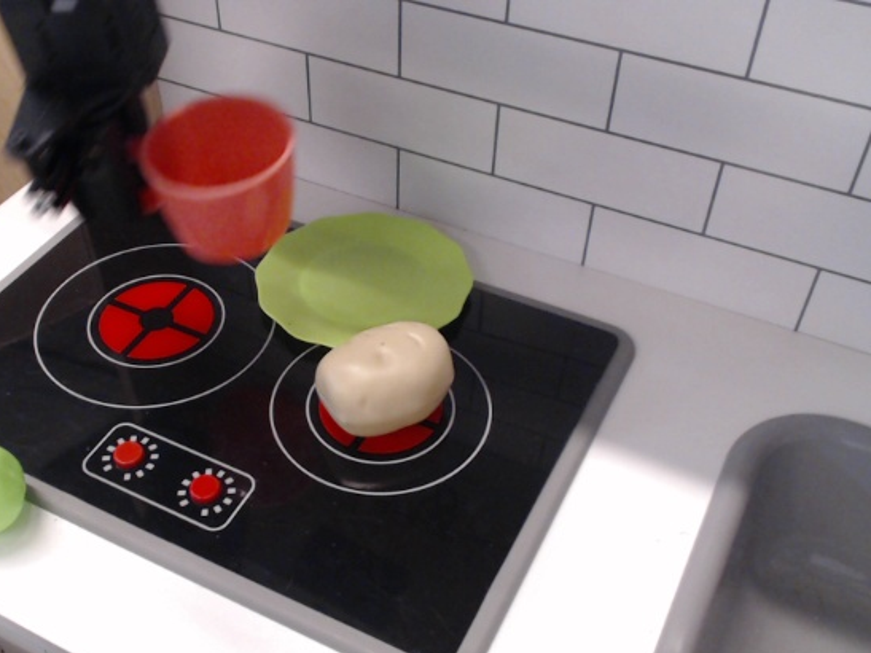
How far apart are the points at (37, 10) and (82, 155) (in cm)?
5.3
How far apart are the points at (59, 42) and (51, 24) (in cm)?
0.7
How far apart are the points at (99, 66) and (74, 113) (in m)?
0.02
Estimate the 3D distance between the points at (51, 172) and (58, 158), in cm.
0.8
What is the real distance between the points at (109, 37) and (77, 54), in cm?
1.5
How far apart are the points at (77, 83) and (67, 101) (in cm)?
1.0
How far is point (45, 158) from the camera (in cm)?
34.7
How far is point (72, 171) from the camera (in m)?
0.35
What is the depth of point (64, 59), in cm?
33.5
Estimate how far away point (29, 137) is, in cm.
32.5
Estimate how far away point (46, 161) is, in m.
0.34
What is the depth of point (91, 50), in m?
0.33
